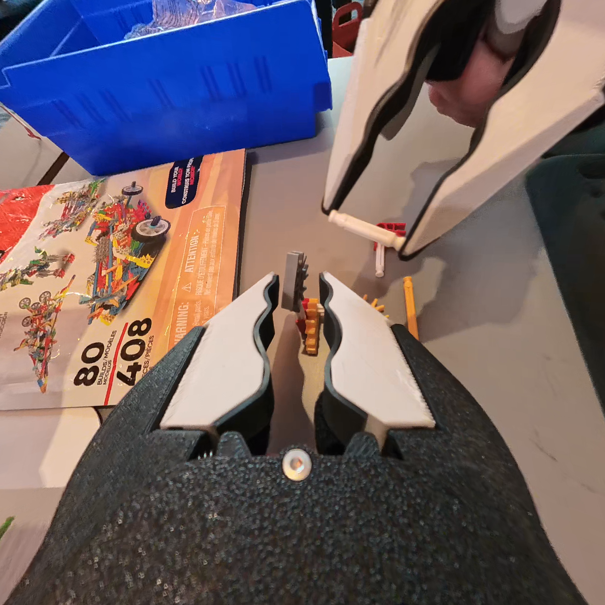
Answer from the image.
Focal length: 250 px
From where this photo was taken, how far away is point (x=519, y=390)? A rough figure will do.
Point (x=519, y=390) sits about 6 in away.

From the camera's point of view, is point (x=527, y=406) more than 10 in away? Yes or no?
No.

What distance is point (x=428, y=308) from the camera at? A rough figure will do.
Depth: 7 in.

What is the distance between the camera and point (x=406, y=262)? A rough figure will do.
That's 8 in.

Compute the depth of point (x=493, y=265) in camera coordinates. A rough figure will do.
7 in from the camera.

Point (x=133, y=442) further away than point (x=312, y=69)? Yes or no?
No.

